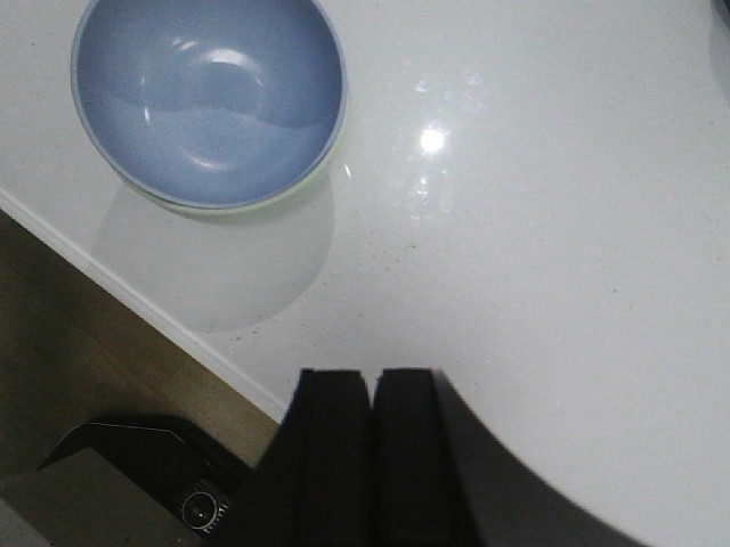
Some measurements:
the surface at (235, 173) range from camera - 33.8 cm.
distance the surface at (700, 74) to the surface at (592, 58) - 7.2 cm.
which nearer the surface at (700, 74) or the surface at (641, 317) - The surface at (641, 317).
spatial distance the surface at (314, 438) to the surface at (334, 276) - 24.1 cm.
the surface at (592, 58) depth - 38.1 cm.
